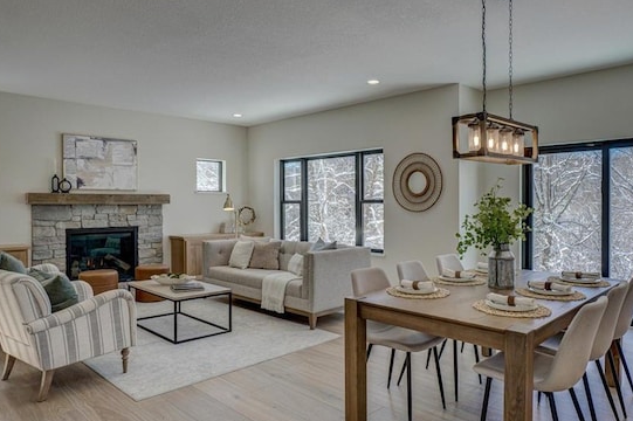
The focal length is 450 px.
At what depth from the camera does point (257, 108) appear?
6.77m

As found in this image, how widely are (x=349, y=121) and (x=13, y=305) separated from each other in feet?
15.5

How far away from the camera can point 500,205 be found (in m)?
2.93

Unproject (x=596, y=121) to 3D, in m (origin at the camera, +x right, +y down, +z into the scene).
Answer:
(3.00, -0.96, 4.79)

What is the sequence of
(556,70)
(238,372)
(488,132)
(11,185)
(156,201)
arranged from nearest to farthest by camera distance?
(488,132), (238,372), (556,70), (11,185), (156,201)

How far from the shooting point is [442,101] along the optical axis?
5468 mm

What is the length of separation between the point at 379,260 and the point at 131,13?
424 centimetres

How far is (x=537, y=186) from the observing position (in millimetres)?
5417

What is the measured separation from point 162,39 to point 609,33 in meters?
3.76

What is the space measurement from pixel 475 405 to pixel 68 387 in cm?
285

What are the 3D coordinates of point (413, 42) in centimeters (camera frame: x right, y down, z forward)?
(86, -148, 398)

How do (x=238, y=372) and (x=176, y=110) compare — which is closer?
(x=238, y=372)

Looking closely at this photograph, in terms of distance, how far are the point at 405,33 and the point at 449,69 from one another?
48.0 inches

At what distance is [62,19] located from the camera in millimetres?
3522

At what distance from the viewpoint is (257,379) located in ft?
11.3

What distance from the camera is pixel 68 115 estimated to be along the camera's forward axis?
21.0 ft

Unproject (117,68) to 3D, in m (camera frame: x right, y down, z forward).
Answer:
(-2.07, -1.48, 4.78)

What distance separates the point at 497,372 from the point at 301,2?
2.66 meters

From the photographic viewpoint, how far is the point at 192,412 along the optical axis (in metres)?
2.92

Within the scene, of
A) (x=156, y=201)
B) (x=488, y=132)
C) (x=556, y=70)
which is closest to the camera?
(x=488, y=132)

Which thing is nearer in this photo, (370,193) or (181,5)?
(181,5)

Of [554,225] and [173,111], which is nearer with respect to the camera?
[554,225]

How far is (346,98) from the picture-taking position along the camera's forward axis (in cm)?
614
